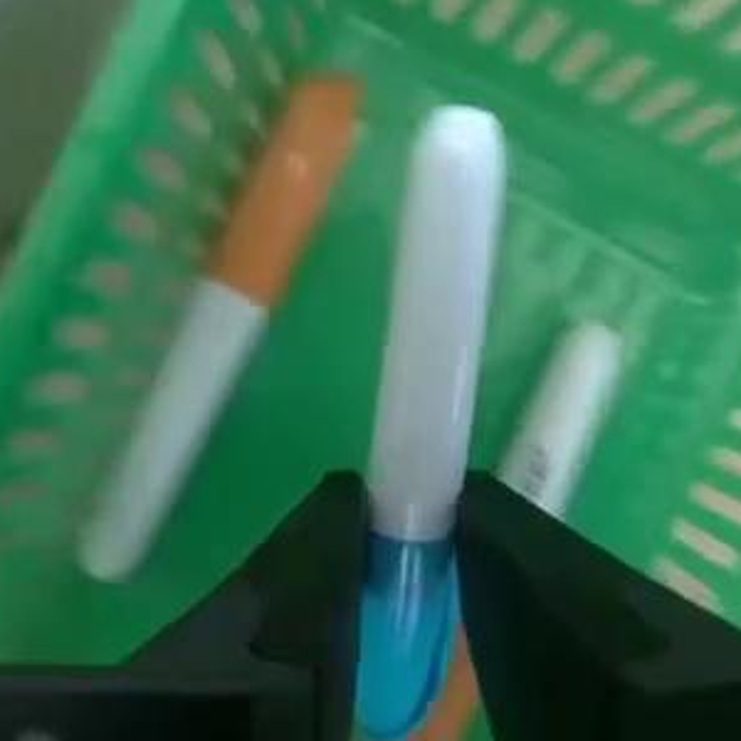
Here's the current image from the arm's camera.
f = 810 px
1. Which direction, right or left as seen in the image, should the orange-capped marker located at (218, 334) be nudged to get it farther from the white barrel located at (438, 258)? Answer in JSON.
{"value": "left"}
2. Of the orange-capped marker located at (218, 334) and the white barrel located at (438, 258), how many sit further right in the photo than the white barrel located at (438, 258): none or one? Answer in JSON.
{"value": "none"}
